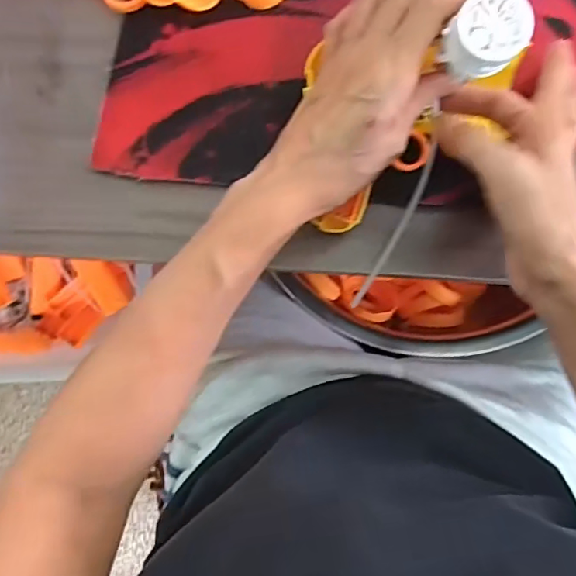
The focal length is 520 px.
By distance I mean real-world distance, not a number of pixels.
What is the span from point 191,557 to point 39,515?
0.079 meters

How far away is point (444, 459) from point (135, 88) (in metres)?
0.311

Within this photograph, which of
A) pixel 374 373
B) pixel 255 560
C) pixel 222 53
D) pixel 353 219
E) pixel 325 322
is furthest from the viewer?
pixel 325 322

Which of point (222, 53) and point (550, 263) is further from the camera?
point (222, 53)

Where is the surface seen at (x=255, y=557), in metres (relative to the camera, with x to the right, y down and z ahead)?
(-0.013, 0.102, 0.198)

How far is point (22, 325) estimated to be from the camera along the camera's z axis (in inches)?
23.90

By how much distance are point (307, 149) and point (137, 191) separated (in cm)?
12.9

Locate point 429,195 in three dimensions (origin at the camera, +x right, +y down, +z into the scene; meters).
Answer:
(0.089, -0.058, 0.334)

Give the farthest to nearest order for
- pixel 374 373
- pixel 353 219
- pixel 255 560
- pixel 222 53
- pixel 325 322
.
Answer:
pixel 325 322 > pixel 374 373 > pixel 222 53 > pixel 353 219 > pixel 255 560

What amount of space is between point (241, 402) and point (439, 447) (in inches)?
6.73

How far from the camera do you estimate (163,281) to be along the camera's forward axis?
28.3cm

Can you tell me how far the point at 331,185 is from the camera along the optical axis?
0.284 m

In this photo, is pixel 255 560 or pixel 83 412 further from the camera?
pixel 83 412

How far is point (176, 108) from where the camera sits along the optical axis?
0.355 meters

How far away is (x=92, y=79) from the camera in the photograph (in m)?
0.357

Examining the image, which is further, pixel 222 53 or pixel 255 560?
pixel 222 53

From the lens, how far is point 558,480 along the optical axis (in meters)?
0.348

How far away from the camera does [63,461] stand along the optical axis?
0.829 ft

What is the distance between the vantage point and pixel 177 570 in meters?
0.203

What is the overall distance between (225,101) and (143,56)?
0.067m

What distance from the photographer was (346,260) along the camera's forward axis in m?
0.336

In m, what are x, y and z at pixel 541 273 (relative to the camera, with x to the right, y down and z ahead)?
(0.128, -0.008, 0.271)

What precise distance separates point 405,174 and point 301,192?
83 mm
